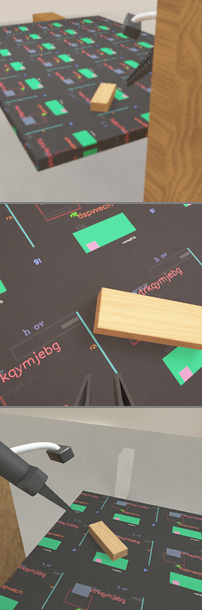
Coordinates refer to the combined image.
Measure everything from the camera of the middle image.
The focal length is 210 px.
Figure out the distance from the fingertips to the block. 10.3 cm
